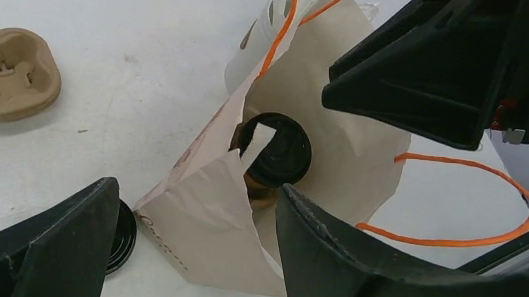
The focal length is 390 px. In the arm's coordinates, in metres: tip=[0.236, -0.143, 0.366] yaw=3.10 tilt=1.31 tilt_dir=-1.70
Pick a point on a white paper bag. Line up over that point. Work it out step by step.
White paper bag: at (198, 217)
Where the gripper would land: (113, 273)
Offset right in the image: about 0.049 m
Offset up in the image: about 0.030 m
Image right, in the arm's axes = (cos(yaw), sin(yaw)) = (cos(3.10), sin(3.10)) = (-0.999, 0.042)
Image up, in the arm's axes = (-sin(yaw), cos(yaw)) = (-0.042, -0.999)
Move = offset right * image right + offset up * image up = 0.049 * (-0.999, 0.042) + 0.030 * (-0.042, -0.999) = (-0.050, -0.028) m
Target = tip + move = (0.236, -0.143) + (-0.050, -0.028) = (0.186, -0.171) m
Distance to move = sqrt((-0.050)^2 + (-0.028)^2) = 0.057 m
Lined up before the move (within 0.02 m)? 0.057 >= 0.02, so no
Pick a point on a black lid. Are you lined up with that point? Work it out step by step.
Black lid: at (123, 245)
Where the gripper would land: (113, 273)
Offset right in the image: about 0.006 m
Offset up in the image: about 0.027 m
Image right, in the arm's axes = (cos(yaw), sin(yaw)) = (cos(3.10), sin(3.10)) = (-0.999, 0.042)
Image up, in the arm's axes = (-sin(yaw), cos(yaw)) = (-0.042, -0.999)
Move = offset right * image right + offset up * image up = 0.006 * (-0.999, 0.042) + 0.027 * (-0.042, -0.999) = (-0.007, -0.027) m
Target = tip + move = (0.236, -0.143) + (-0.007, -0.027) = (0.229, -0.170) m
Distance to move = sqrt((-0.007)^2 + (-0.027)^2) = 0.028 m
Lined up (within 0.02 m)? 0.028 >= 0.02, so no
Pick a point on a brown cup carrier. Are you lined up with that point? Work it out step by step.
Brown cup carrier: at (1, 75)
Where the gripper would land: (113, 273)
Offset right in the image: about -0.161 m
Offset up in the image: about 0.221 m
Image right, in the arm's axes = (cos(yaw), sin(yaw)) = (cos(3.10), sin(3.10)) = (-0.999, 0.042)
Image up, in the arm's axes = (-sin(yaw), cos(yaw)) = (-0.042, -0.999)
Move = offset right * image right + offset up * image up = -0.161 * (-0.999, 0.042) + 0.221 * (-0.042, -0.999) = (0.152, -0.228) m
Target = tip + move = (0.236, -0.143) + (0.152, -0.228) = (0.388, -0.371) m
Distance to move = sqrt(0.152^2 + (-0.228)^2) = 0.274 m
Lined up (within 0.02 m)? 0.274 >= 0.02, so no
